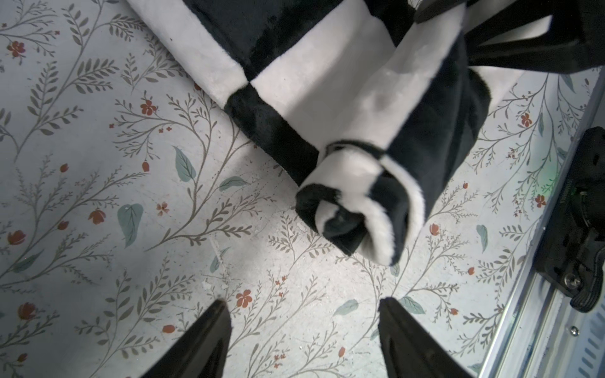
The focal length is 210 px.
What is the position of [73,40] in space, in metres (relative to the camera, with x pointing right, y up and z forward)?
(-0.202, 0.122, 0.186)

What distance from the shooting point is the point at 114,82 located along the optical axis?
188 millimetres

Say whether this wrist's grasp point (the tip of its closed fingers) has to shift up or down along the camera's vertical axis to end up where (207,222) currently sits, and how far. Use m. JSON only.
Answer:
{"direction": "up", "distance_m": 0.022}

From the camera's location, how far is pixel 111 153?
180 millimetres

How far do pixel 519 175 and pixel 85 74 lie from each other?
45.2 cm

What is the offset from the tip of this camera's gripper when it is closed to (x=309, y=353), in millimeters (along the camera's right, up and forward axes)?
(7, -86, 91)

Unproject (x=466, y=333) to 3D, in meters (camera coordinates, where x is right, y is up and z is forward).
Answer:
(0.166, -0.137, 0.212)

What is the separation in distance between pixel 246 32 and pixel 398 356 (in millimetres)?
229

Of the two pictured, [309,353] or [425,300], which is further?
[425,300]

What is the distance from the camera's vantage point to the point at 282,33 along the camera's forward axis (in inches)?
7.52

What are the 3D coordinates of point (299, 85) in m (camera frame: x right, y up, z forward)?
(-0.002, 0.089, 0.195)

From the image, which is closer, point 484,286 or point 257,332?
point 257,332

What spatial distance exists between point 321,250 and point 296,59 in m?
0.17

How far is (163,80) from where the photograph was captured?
194 millimetres

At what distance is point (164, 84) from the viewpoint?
19.4cm

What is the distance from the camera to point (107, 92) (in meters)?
0.19

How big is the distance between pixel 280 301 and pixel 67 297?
165 millimetres

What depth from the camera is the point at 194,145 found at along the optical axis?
19.2cm

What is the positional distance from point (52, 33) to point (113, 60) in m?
0.05

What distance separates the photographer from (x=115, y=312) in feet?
0.55

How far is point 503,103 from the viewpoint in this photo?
0.25 meters

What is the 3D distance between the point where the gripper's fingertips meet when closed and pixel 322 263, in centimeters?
10.4

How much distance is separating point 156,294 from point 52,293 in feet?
0.24

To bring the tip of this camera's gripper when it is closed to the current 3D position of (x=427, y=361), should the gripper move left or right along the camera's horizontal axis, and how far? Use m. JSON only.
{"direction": "right", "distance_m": 0.037}
